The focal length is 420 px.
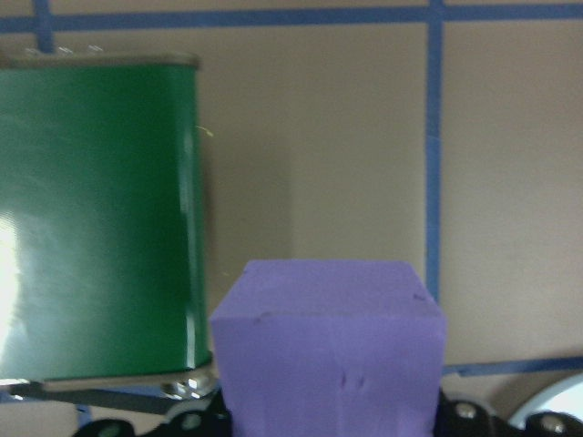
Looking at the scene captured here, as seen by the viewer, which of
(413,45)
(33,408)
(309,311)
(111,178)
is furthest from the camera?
(33,408)

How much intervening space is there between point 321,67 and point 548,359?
257 millimetres

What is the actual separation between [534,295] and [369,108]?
0.17 metres

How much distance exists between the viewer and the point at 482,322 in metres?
0.29

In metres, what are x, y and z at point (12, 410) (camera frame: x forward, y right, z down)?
(0.288, -0.195, 0.133)

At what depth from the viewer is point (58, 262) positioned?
21.5 centimetres

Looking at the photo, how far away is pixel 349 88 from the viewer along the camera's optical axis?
263 mm

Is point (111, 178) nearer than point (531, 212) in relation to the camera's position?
Yes

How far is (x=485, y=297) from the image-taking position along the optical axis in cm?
29.0

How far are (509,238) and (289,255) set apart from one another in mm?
149

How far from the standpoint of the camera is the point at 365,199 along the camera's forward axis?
0.904 ft

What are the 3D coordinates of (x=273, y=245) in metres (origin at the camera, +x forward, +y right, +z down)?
(0.278, -0.014, 0.018)

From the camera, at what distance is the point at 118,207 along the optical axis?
0.21m

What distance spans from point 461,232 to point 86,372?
240 mm

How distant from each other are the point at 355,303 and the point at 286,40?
194 millimetres

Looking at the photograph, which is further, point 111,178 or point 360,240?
point 360,240

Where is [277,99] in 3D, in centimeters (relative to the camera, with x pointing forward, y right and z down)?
(26.2, -1.1, -7.4)

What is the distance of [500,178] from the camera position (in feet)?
0.91

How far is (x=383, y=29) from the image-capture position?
0.846 ft

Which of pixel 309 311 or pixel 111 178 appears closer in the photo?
pixel 309 311

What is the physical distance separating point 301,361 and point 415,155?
0.19 m

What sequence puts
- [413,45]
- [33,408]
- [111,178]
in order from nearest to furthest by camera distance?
[111,178], [413,45], [33,408]

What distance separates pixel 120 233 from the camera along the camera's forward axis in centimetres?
21.4
